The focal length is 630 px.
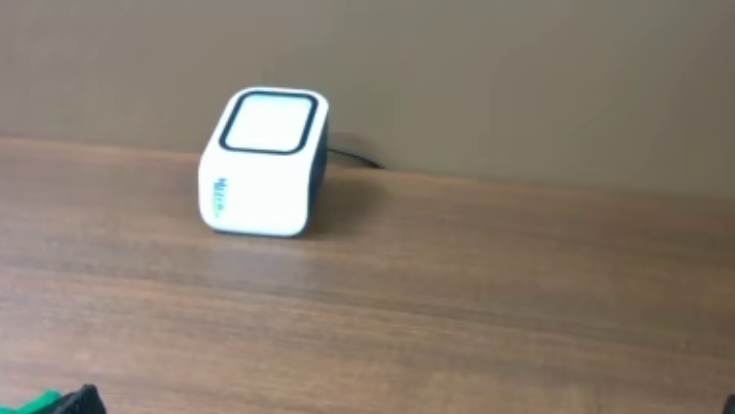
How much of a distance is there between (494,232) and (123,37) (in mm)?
410

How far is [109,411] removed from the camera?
35.0 centimetres

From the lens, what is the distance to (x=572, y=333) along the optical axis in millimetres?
409

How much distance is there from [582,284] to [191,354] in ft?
0.90

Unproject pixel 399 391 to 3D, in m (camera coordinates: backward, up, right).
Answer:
(-0.362, -0.105, 0.019)

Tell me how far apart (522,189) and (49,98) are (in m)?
0.50

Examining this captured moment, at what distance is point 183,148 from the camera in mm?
678

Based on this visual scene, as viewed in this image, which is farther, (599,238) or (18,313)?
(599,238)

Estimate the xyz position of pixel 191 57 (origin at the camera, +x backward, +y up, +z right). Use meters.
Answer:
(-0.631, 0.148, -0.172)

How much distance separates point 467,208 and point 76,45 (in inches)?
16.66

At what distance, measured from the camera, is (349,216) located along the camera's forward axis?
55.3 cm

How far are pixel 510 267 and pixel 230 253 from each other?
0.21 m

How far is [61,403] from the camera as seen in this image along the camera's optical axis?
89 millimetres

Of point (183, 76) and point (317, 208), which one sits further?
point (183, 76)

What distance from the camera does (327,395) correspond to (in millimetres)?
359

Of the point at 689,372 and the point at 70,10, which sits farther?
the point at 70,10

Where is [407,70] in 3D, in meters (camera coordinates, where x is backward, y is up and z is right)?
(-0.595, 0.129, 0.039)

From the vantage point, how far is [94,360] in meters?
0.39

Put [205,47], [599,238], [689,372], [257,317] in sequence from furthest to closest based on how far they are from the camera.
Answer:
[205,47], [599,238], [257,317], [689,372]

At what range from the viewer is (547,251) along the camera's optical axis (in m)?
0.50

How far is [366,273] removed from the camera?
47.3 centimetres

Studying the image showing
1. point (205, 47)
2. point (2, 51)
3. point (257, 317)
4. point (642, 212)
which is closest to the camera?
point (257, 317)

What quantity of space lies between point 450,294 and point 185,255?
0.20 metres
